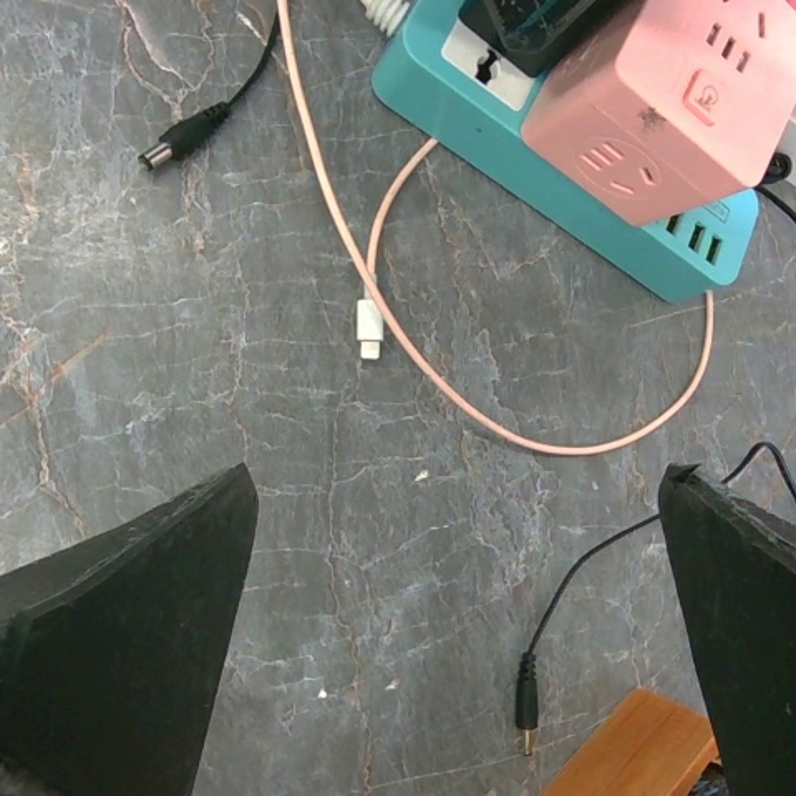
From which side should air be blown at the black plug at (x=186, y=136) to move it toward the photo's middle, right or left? left
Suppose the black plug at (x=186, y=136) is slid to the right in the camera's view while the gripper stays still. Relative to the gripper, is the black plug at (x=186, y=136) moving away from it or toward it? toward it
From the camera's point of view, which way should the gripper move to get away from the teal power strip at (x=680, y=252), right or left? left
